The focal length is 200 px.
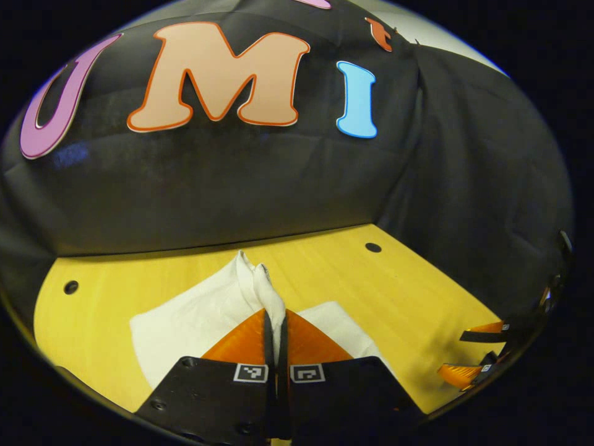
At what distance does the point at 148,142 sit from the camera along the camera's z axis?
9.95 inches

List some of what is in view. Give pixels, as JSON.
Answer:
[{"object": "pinched cloth", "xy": [255, 285]}, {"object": "trousers", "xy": [180, 325]}]

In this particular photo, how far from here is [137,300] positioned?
294 millimetres

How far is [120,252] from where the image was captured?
13.91 inches

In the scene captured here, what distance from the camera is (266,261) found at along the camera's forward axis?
1.606 ft

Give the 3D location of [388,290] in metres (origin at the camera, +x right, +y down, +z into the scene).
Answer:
(0.225, 0.182, 0.416)

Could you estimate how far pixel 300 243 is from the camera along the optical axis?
0.581 meters

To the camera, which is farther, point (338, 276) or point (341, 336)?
point (338, 276)

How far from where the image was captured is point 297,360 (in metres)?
0.071

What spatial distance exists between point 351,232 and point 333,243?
0.117 metres

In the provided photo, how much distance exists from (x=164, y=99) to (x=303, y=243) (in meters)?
0.540

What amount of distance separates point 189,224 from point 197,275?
139 millimetres

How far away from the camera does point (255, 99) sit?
0.306 metres

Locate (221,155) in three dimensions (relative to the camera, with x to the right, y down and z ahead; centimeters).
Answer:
(-14.7, -15.2, 34.9)

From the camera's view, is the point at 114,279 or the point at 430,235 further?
the point at 430,235

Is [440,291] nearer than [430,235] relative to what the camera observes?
Yes

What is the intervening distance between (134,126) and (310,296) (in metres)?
0.513

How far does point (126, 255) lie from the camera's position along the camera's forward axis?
0.397 m
